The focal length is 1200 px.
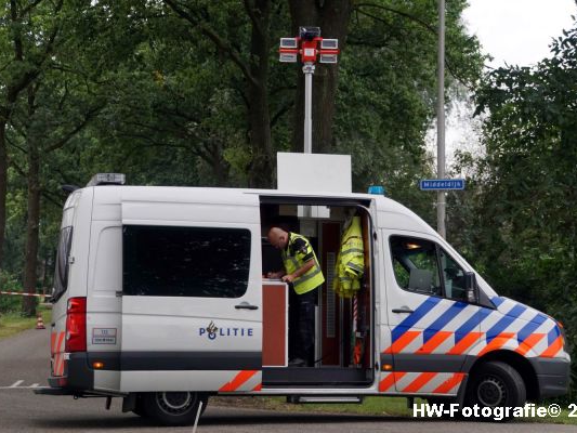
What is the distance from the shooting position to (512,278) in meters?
25.6

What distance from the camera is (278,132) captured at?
33036 mm

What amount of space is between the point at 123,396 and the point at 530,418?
468cm

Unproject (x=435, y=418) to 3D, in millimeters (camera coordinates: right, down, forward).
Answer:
(1656, 2270, 13468)

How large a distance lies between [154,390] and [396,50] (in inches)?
812

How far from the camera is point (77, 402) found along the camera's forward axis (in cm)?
1585

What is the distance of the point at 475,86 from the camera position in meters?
21.0

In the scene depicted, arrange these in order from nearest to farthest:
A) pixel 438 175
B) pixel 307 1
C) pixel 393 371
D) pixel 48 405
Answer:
pixel 393 371 → pixel 48 405 → pixel 307 1 → pixel 438 175

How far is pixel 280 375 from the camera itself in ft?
41.2

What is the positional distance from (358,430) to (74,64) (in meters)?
25.8

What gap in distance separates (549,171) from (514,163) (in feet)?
2.67

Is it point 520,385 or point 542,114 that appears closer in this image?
point 520,385

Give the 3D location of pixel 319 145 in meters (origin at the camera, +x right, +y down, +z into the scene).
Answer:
(0.48, -1.08, 18.34)

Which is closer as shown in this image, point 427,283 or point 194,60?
point 427,283

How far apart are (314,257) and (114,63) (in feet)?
48.8

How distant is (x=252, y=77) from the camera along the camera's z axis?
2396 centimetres

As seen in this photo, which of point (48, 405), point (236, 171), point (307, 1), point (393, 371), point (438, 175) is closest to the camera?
point (393, 371)

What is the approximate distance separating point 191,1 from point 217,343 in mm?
15009

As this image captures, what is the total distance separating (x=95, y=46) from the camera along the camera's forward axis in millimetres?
25982

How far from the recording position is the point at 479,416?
13.0 metres

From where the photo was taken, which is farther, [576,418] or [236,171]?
[236,171]

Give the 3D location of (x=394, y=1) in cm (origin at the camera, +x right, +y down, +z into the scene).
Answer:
(261, -528, 2946)

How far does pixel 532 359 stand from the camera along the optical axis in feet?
43.0
